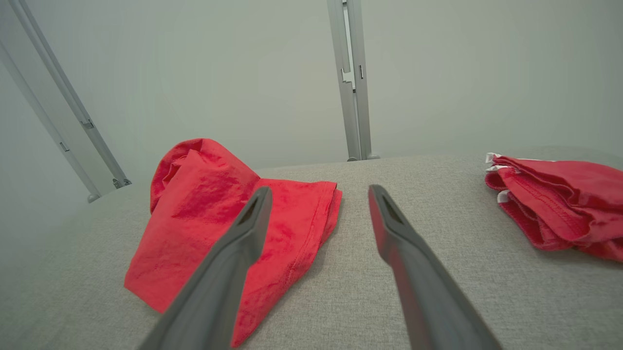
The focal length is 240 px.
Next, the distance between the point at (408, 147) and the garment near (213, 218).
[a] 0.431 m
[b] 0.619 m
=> b
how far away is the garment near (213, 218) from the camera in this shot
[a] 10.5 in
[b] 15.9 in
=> a
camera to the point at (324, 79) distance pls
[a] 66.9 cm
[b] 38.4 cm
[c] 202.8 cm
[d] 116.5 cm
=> a
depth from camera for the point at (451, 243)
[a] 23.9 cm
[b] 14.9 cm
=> a
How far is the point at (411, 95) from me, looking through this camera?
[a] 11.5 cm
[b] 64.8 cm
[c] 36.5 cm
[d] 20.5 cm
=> b
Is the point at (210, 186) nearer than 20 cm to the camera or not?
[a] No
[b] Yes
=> a
